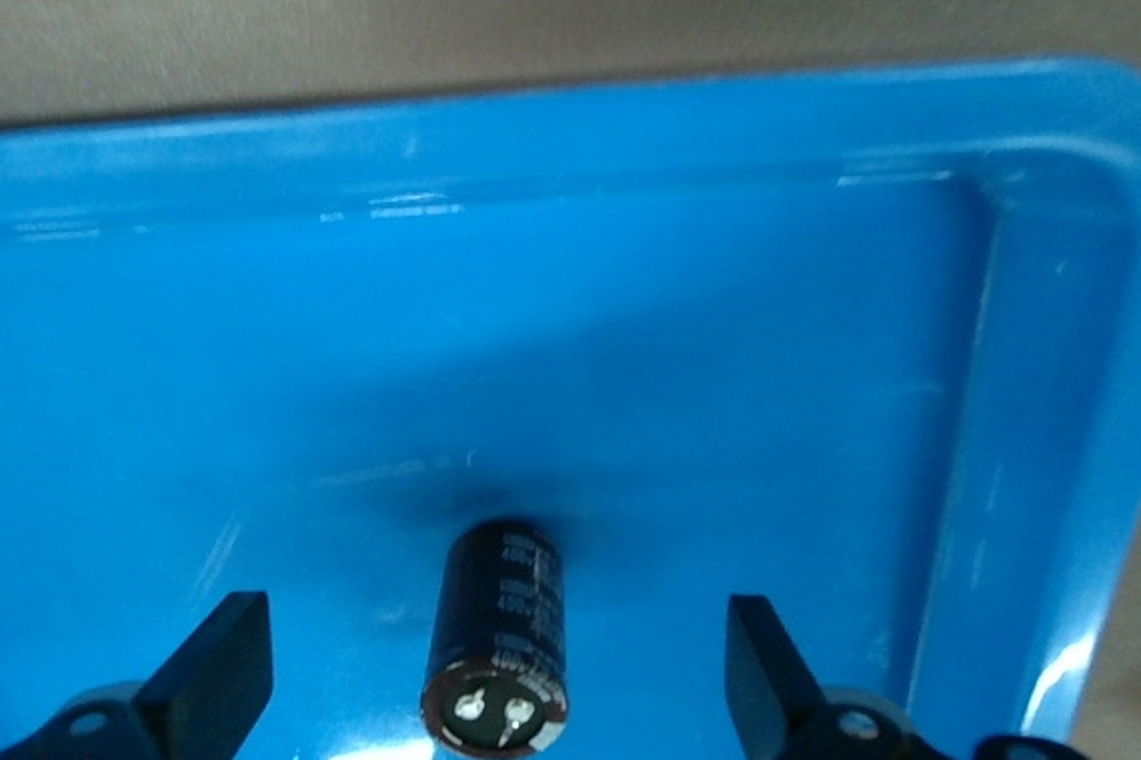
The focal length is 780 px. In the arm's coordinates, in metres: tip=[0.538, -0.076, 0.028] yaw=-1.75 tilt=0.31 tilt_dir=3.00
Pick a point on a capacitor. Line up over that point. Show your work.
Capacitor: pixel (499, 637)
Going straight down, the gripper lands at: (498, 637)
Error right in the image ≈ 0.001 m
Error up in the image ≈ 0.008 m
Image right, in the arm's axes = (cos(yaw), sin(yaw)) = (cos(-1.75), sin(-1.75)) = (-0.178, -0.984)
Image up, in the arm's axes = (-sin(yaw), cos(yaw)) = (0.984, -0.178)
Move = error right · image right + error up · image up = 0.001 · (-0.178, -0.984) + 0.008 · (0.984, -0.178) = (0.008, -0.002) m
Goal = tip + move = (0.538, -0.076) + (0.008, -0.002) = (0.546, -0.078) m
Length of the move = √(0.008² + (-0.002)²) = 0.008 m
Already lined up (within 0.02 m)? 0.008 < 0.02, so yes
